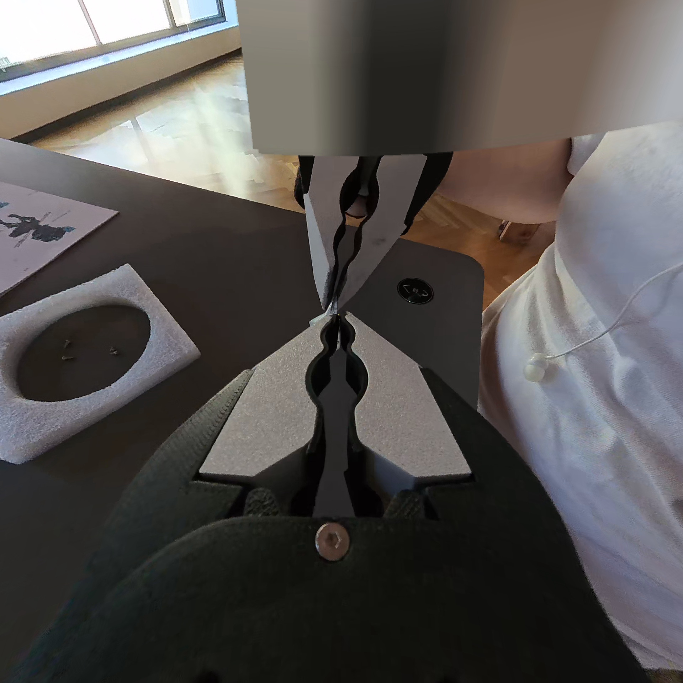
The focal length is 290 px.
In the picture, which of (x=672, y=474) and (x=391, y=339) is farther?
(x=391, y=339)

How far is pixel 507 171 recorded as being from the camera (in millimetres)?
279

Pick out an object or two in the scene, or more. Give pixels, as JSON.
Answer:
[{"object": "bag", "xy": [318, 318]}]

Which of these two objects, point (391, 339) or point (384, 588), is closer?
point (384, 588)

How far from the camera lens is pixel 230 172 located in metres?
2.44

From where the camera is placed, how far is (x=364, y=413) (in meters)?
0.08

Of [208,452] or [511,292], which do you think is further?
[511,292]

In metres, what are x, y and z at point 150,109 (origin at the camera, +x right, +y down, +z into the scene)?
(-2.069, -2.511, 3.101)

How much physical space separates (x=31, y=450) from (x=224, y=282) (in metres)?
0.17

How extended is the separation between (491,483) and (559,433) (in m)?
0.17

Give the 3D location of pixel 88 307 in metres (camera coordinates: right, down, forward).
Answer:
(-0.210, -0.028, 0.237)

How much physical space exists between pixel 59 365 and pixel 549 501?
0.29 m

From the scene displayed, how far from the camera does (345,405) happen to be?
0.674ft

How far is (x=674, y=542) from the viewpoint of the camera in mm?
145

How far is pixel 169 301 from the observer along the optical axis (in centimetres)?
25.0

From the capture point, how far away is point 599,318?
17.6 centimetres

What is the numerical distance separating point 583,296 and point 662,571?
6.30 inches

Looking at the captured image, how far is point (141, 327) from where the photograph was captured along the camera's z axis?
0.23m
